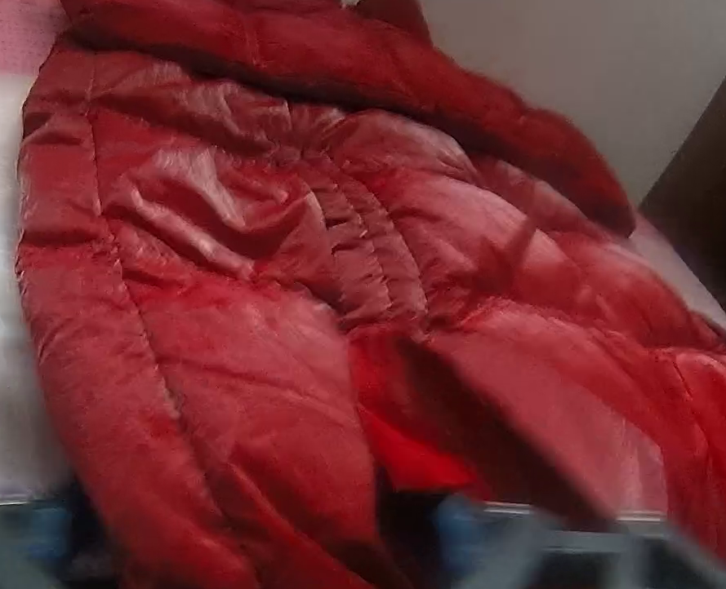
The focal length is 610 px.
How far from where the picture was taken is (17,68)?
0.28m

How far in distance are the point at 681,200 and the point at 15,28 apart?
4.113ft

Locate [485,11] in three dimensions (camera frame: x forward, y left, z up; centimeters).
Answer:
(77.1, -18.1, 39.1)

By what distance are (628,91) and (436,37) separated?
39.9 centimetres

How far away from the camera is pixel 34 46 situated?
30.9 cm

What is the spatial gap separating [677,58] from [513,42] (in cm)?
36.8

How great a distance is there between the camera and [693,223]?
4.101ft

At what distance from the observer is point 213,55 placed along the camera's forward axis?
0.986ft

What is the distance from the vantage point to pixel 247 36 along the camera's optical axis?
323mm

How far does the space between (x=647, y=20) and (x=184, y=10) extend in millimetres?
851

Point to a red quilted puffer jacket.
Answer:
[283,243]

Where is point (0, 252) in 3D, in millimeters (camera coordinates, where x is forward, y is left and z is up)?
(174, 118, 15)

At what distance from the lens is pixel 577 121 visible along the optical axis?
95.5 centimetres

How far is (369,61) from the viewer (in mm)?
359

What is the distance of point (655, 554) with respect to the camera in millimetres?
83
